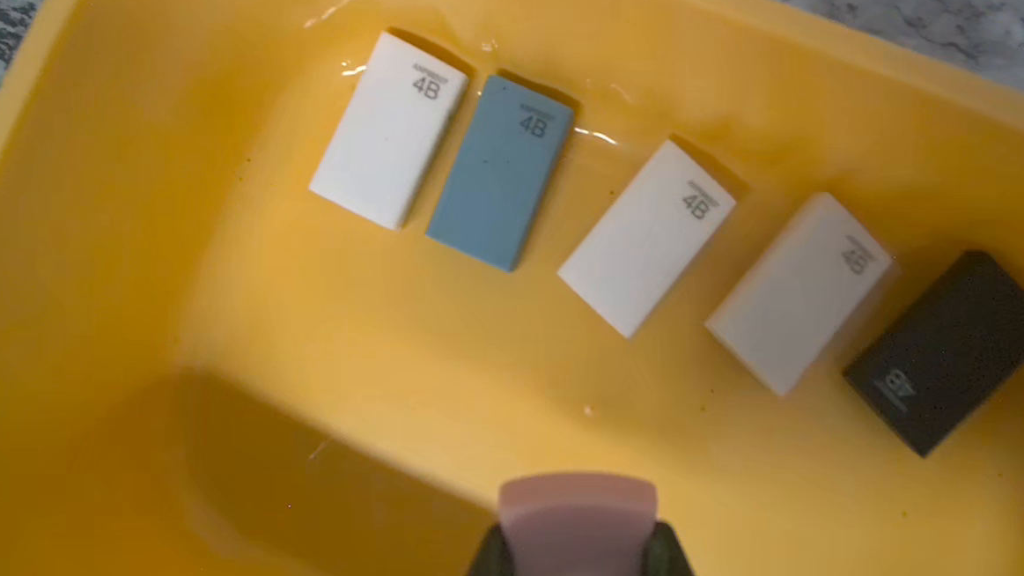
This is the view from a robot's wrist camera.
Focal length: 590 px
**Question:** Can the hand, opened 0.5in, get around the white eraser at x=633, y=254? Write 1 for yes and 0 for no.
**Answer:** 0

